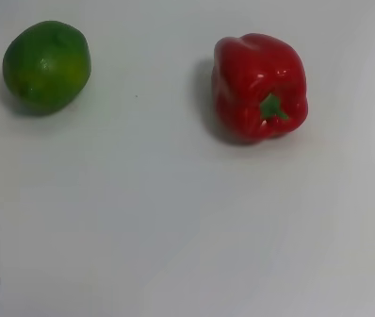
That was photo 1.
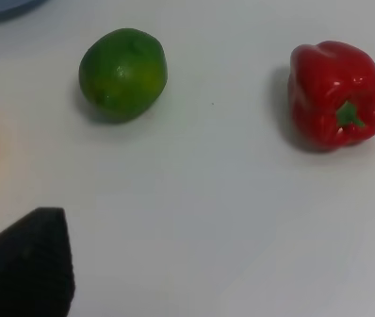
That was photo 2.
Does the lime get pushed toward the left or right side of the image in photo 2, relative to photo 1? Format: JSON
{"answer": "right"}
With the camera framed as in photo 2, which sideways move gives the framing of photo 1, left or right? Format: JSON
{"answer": "right"}
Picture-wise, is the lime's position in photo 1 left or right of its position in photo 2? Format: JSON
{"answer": "left"}
